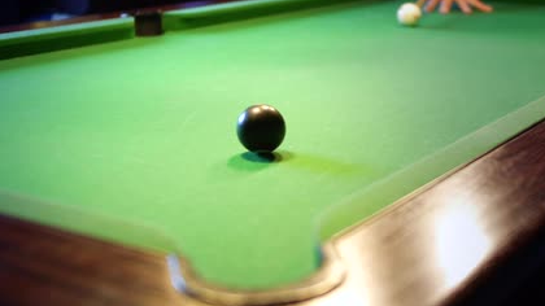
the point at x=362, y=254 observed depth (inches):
30.4
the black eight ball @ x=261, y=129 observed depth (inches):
36.4
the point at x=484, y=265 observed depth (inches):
30.4
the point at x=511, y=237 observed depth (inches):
31.2
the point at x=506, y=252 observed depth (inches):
30.9
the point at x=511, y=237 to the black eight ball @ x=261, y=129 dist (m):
0.290
